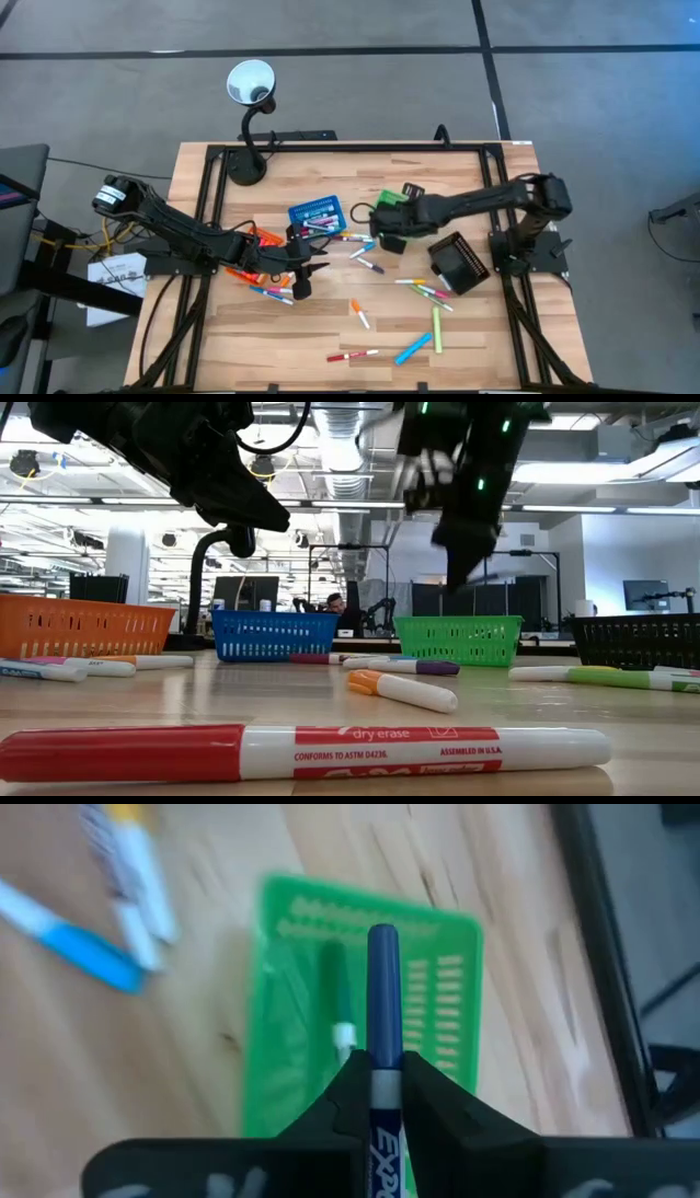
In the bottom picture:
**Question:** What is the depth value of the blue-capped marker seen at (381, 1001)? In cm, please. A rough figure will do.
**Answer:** 10 cm

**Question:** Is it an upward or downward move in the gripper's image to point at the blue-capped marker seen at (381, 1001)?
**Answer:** up

